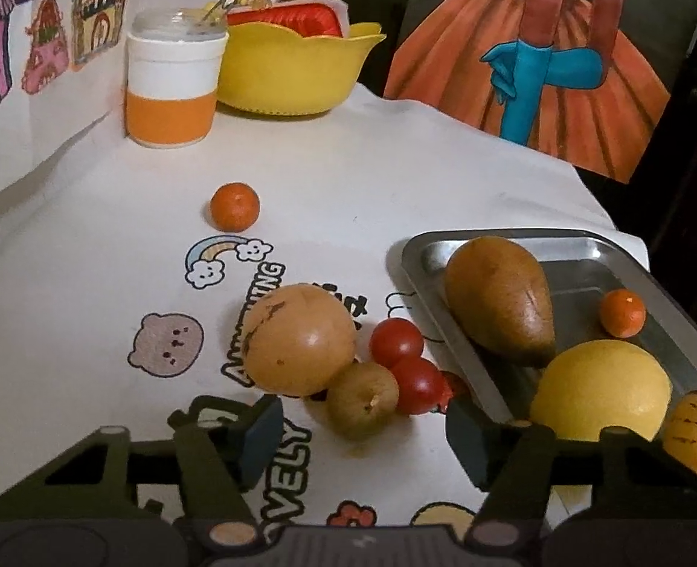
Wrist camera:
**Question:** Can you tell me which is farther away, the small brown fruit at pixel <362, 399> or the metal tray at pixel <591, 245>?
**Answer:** The metal tray

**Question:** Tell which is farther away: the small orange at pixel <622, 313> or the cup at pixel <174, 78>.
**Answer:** The cup

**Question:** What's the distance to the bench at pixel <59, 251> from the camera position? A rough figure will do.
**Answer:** 217mm

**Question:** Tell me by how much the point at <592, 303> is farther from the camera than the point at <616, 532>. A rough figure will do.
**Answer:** 225mm

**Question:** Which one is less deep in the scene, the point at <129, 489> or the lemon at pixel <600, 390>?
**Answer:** The point at <129, 489>

